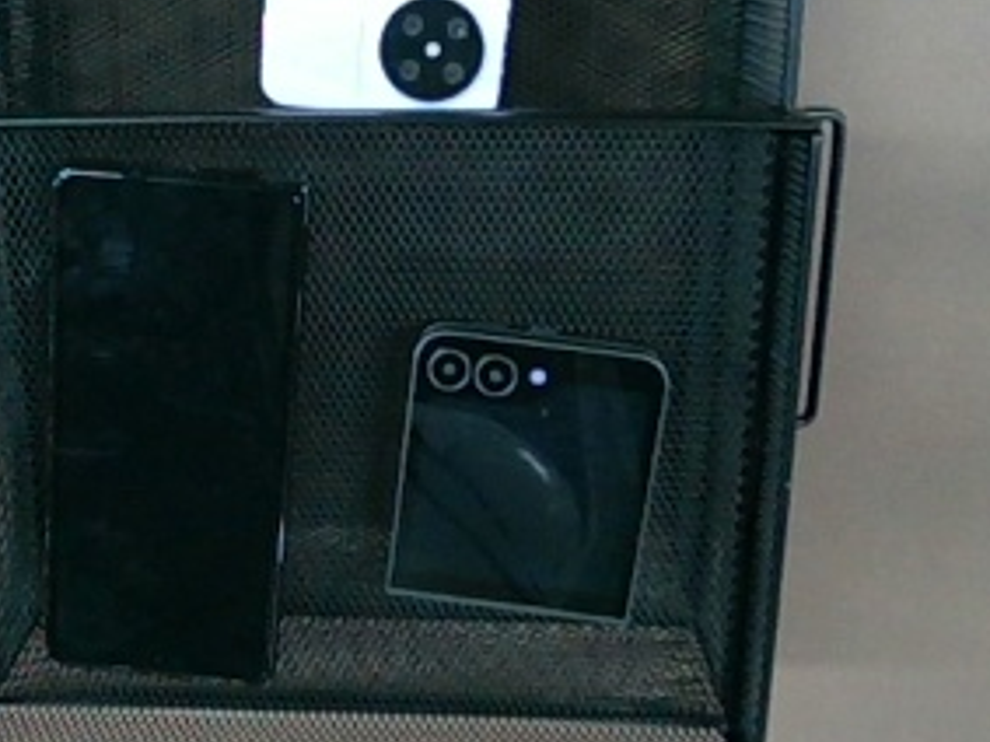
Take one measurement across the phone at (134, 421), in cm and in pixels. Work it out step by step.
True size ≈ 6.8 cm
Endpoints: (52, 415), (286, 432)
Apparent size = √((286 - 52)² + (432 - 415)²) = 235 px
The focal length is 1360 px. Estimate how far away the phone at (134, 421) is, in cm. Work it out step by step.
Distance from the camera = focal length · true size / apparent size = 1360 · 6.8 / 235 = 39.4 cm
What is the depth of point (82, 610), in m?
0.411
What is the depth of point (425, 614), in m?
0.470
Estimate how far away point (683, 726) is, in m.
0.424
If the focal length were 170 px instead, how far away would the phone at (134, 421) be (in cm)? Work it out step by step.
Distance from the camera = focal length · true size / apparent size = 170 · 6.8 / 235 = 4.9 cm
